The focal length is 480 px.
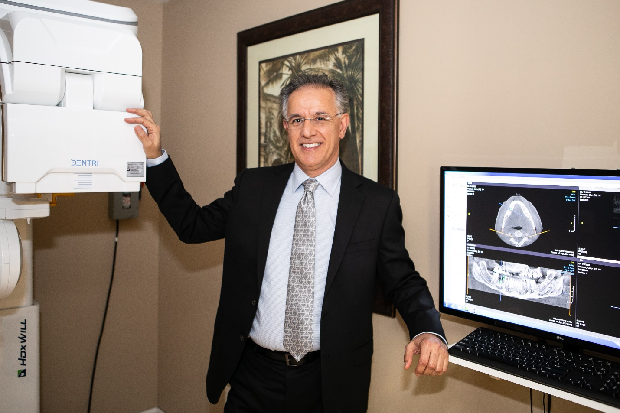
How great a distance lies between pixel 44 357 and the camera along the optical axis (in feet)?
9.23

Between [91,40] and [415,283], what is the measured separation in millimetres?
1277

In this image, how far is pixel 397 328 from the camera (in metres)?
1.90

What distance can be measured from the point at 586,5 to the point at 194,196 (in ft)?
7.30

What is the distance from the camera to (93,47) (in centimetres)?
145

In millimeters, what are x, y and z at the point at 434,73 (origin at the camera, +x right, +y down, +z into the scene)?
(447, -477, 1730)

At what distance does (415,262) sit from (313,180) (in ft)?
1.65

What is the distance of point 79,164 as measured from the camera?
1.46 meters

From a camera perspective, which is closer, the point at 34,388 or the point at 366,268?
the point at 366,268

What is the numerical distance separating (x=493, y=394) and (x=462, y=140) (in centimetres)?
86

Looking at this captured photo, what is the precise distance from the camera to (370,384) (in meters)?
1.87

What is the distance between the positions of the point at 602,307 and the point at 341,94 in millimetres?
1060

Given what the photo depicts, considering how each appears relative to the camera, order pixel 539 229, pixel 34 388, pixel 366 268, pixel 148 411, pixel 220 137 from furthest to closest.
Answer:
pixel 148 411, pixel 220 137, pixel 34 388, pixel 366 268, pixel 539 229

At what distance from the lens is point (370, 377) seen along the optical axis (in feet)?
5.66

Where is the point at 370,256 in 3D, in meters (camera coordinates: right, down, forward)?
(0.21, 0.17, 1.64)

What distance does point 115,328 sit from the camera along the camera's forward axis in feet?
10.1

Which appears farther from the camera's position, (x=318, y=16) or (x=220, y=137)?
(x=220, y=137)

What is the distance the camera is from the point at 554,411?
146 centimetres

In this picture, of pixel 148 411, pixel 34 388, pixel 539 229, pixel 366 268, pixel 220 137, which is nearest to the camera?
pixel 539 229

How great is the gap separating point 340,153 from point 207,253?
3.91ft

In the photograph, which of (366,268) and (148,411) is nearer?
(366,268)

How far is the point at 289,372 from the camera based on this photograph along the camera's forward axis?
161 centimetres

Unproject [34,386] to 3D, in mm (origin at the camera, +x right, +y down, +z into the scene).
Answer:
(-1104, 722, 1938)
